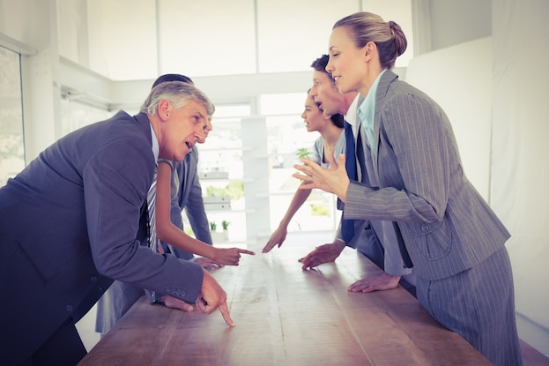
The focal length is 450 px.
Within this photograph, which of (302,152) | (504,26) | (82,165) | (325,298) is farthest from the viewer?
(302,152)

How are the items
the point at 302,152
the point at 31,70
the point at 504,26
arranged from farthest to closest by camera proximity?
the point at 302,152, the point at 31,70, the point at 504,26

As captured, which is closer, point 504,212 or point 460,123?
point 504,212

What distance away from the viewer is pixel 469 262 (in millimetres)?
1197

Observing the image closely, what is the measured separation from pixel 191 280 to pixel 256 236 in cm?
457

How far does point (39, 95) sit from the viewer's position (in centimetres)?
423

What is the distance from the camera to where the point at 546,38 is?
2801 mm

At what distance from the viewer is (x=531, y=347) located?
312 centimetres

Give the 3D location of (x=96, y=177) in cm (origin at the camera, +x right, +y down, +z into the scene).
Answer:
(-45, -1, 116)

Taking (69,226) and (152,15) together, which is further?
(152,15)

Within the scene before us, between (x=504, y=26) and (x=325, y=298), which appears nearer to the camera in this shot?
(x=325, y=298)

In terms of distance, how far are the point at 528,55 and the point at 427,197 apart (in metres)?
2.45

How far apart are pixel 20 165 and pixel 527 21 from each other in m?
4.17

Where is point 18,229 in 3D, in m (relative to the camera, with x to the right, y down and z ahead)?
(-0.69, 0.13, 1.22)

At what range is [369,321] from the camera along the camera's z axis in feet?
4.06

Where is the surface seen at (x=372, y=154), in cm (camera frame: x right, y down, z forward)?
(31, -9, 145)

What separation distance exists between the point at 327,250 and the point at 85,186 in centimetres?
113

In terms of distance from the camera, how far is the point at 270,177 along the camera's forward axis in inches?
233

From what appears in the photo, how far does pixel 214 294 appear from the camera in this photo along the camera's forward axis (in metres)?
1.32

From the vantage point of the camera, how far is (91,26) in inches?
215

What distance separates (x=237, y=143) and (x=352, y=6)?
235cm

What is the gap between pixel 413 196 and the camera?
1166 millimetres

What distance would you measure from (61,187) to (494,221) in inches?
47.9
